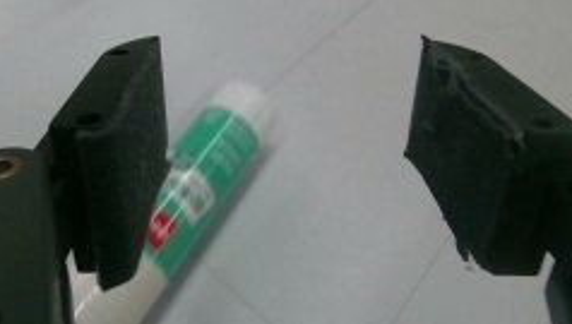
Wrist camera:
**Question:** What depth does the camera see pixel [191, 15] at? Answer in centimetres. A rough figure will do. Answer in JSON.
**Answer:** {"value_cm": 23}

**Question:** which one closer to camera, pixel [94, 114] or the small green-and-white plastic tube at [195, 190]? Answer in JSON.
**Answer:** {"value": "pixel [94, 114]"}

**Question:** How far away from the viewer does pixel [515, 94] sit? Answer in centimetres. A rough figure will do. Answer in JSON.
**Answer:** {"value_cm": 9}

